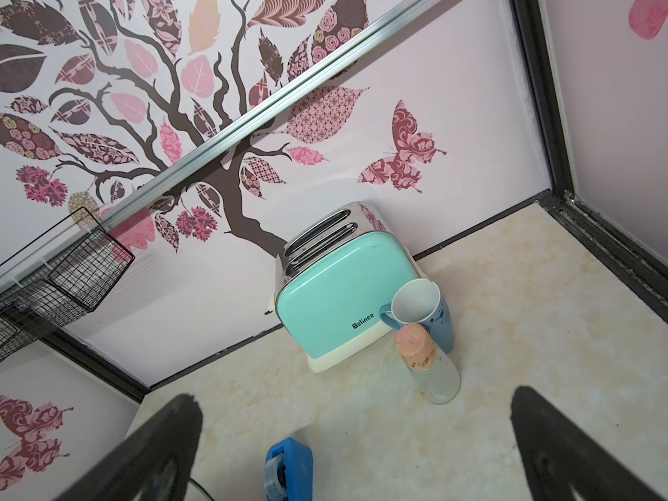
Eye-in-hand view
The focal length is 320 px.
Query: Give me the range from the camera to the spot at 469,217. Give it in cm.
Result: 71.4 cm
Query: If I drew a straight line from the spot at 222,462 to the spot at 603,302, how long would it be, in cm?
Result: 70.0 cm
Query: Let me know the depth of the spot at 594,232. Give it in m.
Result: 0.542 m
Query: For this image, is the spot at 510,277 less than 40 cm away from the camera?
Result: no
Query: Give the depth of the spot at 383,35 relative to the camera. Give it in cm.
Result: 48.8 cm
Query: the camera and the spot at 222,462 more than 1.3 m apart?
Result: no
